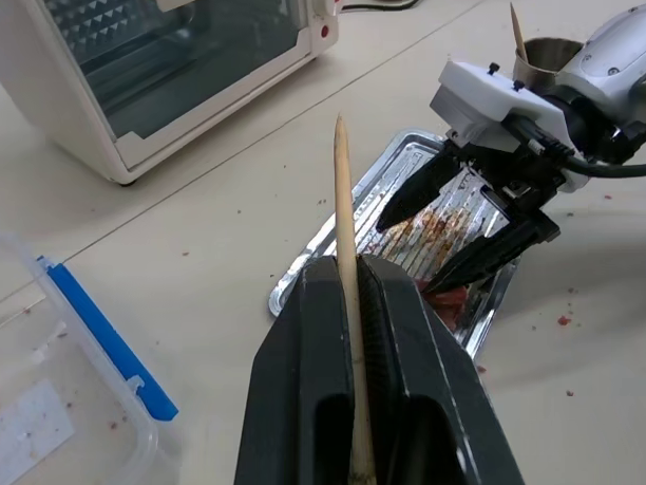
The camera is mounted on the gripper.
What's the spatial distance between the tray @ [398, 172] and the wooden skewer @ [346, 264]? 28.8 cm.
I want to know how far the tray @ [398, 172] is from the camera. 36.8 cm.
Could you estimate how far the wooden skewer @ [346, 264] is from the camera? 9.4 cm.
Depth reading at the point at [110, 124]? 32.9 cm.
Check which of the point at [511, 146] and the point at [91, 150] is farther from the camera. The point at [91, 150].
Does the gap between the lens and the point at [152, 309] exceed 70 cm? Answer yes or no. No.
